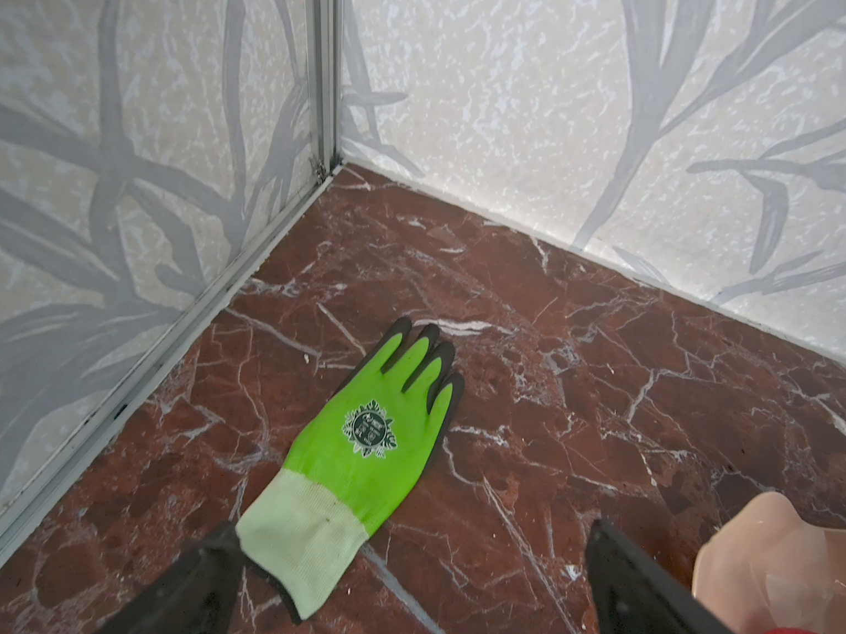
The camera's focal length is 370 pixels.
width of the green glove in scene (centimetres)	9.3
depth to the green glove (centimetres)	29.1
